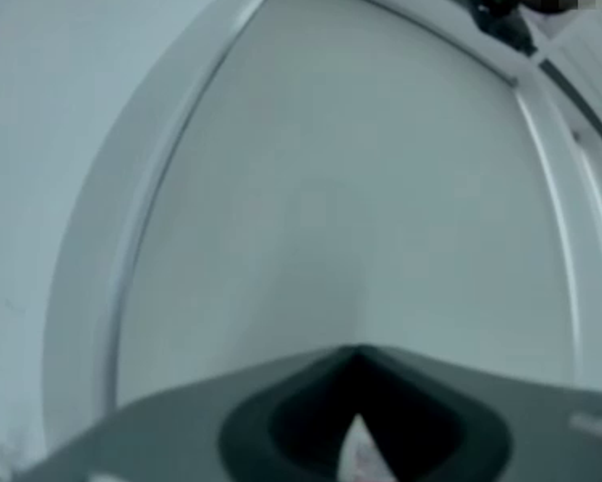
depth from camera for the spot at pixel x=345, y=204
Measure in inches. 19.7 inches
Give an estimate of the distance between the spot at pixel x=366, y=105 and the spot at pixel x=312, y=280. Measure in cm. 50.8 centimetres
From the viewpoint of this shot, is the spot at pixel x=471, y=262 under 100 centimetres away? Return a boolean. true
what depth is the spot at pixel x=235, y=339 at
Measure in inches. 15.5 inches
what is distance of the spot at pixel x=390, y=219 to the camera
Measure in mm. 515 millimetres
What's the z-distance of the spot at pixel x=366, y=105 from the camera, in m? 0.603 metres
